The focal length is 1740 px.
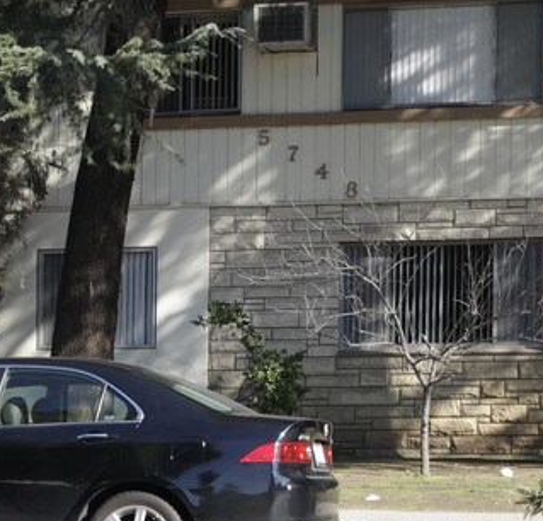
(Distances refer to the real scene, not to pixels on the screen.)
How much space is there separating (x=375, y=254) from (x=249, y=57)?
2.76m

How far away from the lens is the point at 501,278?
19.4 metres

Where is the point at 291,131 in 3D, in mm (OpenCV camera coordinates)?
(235, -1475, 19984)

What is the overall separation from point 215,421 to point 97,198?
7642 mm

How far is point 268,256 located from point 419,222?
6.02 feet

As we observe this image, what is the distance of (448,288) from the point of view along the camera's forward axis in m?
19.6

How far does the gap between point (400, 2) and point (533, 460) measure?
536cm

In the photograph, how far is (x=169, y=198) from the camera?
20.5 metres

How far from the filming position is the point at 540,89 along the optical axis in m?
19.3

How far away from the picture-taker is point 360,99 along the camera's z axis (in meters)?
19.8

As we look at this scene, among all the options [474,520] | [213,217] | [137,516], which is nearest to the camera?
[137,516]

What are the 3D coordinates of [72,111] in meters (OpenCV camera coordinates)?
(-1.84, -1.38, 16.31)

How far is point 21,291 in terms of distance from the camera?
21.0 metres

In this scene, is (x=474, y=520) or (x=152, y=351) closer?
(x=474, y=520)

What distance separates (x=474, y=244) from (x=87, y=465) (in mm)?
9326

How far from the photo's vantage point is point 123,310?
2066 centimetres

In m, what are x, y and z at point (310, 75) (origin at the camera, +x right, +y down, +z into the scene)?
(0.45, -2.12, 19.94)

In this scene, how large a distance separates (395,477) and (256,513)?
6.93 meters

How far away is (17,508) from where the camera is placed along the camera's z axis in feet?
36.1

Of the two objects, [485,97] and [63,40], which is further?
[485,97]

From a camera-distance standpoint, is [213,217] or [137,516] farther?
[213,217]

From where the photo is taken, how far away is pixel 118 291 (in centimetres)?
1858

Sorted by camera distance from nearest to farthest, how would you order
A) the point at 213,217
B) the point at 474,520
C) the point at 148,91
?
the point at 474,520 → the point at 148,91 → the point at 213,217
